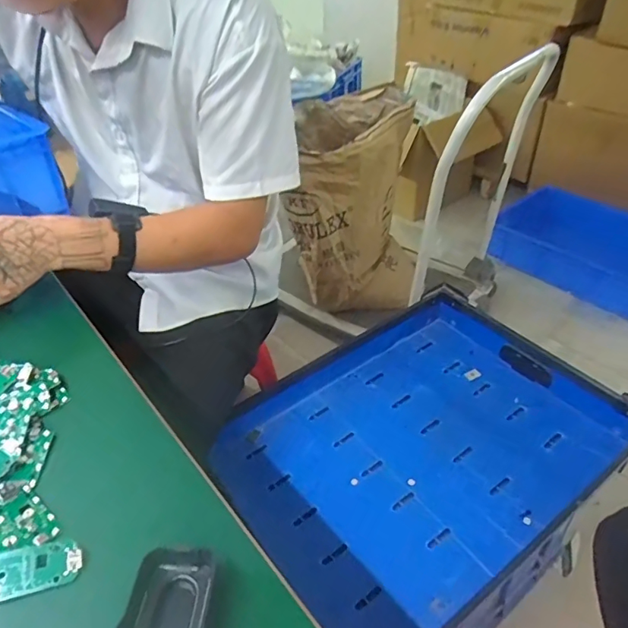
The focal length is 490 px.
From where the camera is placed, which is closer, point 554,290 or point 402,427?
point 402,427

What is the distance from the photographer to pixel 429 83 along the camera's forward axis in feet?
6.710

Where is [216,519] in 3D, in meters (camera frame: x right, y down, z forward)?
(-0.076, 0.159, 0.382)

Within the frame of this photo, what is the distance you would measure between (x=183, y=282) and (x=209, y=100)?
0.284 m

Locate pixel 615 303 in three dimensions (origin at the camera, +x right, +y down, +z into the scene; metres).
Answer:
(0.943, -0.033, 1.573)

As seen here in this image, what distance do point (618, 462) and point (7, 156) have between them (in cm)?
97.5

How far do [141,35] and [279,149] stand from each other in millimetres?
212

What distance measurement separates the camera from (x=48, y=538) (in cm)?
36.7

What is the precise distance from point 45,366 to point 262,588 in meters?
0.339

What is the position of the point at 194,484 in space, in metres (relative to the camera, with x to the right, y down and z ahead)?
(-0.100, 0.142, 0.409)

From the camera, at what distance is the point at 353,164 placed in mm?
1114

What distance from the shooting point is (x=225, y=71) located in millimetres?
586

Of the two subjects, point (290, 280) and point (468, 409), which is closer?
point (468, 409)

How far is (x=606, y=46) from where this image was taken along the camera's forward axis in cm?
154.7

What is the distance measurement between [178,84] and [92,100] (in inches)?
6.21

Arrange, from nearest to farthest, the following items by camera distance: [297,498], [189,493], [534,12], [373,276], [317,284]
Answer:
[189,493] → [297,498] → [317,284] → [373,276] → [534,12]

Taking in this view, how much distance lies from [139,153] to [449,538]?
72.0cm

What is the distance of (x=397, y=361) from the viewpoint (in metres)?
0.981

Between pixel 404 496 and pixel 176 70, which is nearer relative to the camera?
pixel 176 70

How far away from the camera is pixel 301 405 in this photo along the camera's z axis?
920 millimetres

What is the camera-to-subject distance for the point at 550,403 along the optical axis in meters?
0.898

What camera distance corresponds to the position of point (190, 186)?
0.710m

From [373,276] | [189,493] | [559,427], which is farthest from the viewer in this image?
[373,276]
